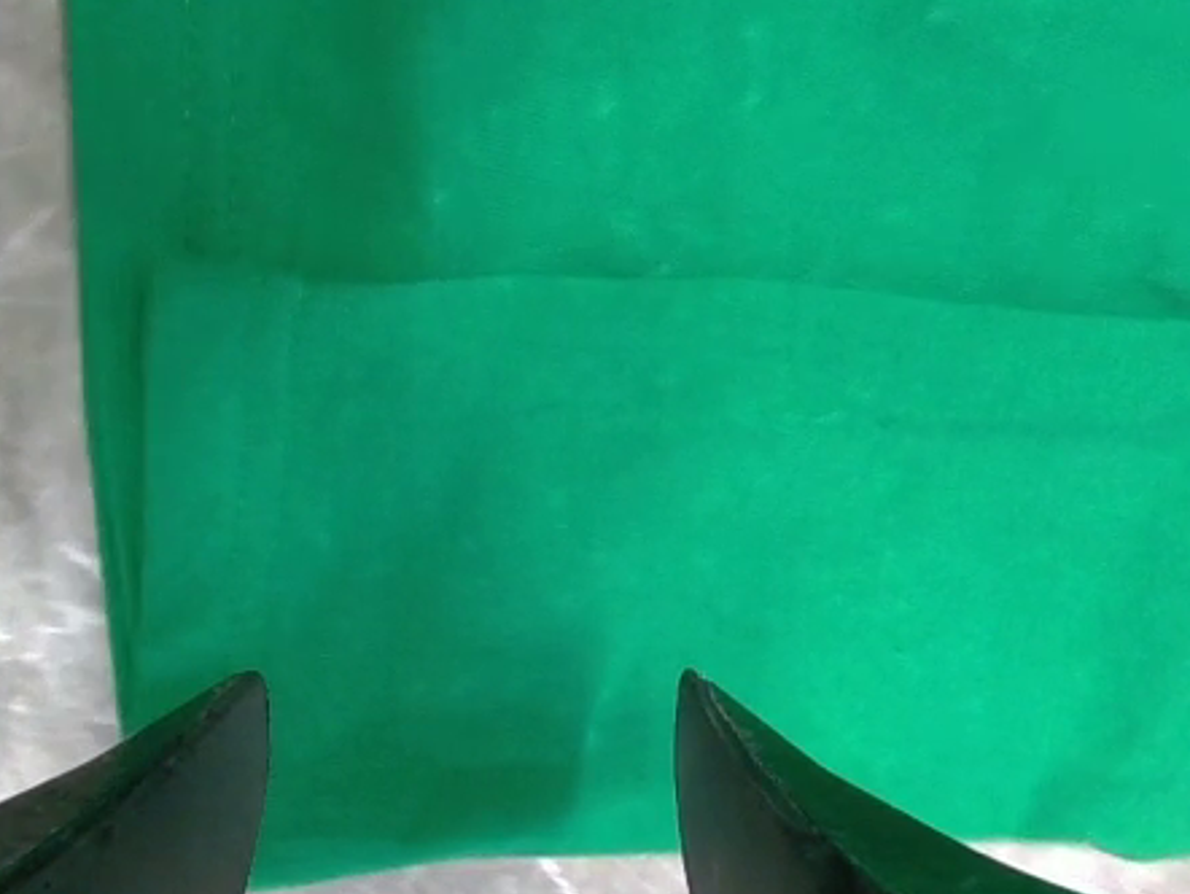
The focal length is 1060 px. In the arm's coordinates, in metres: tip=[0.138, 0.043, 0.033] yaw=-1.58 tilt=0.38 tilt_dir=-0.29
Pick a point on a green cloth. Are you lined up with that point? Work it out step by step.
Green cloth: pixel (819, 316)
Going straight down, the gripper lands at: (456, 619)
Gap right in the picture: about 0.053 m
Gap up in the picture: about 0.047 m
Picture right, in the arm's axes = (cos(yaw), sin(yaw)) = (cos(-1.58), sin(-1.58)) = (-0.009, -1.000)
Picture up, in the arm's axes = (-sin(yaw), cos(yaw)) = (1.000, -0.009)
Move = gap right * picture right + gap up * picture up = 0.053 * (-0.009, -1.000) + 0.047 * (1.000, -0.009) = (0.047, -0.053) m
Goal = tip + move = (0.138, 0.043) + (0.047, -0.053) = (0.185, -0.010) m
Distance to move = sqrt(0.047^2 + (-0.053)^2) = 0.071 m
Lined up (within 0.02 m)? 0.071 >= 0.02, so no
